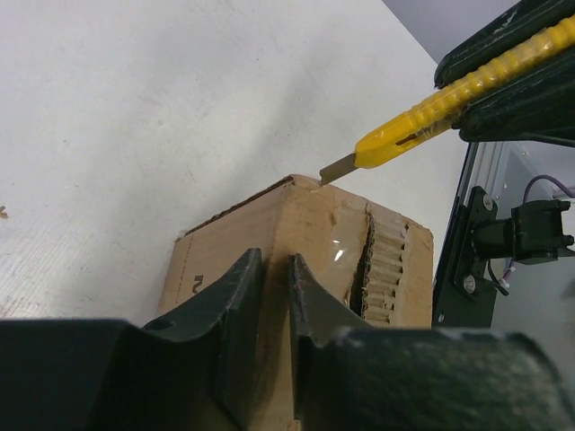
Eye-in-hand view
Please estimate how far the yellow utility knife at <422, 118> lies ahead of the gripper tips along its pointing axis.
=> 1.1 inches
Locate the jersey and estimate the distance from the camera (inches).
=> No jersey in this image
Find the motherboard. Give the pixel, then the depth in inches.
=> Not in view
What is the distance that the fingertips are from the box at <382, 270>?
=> 2.3 inches
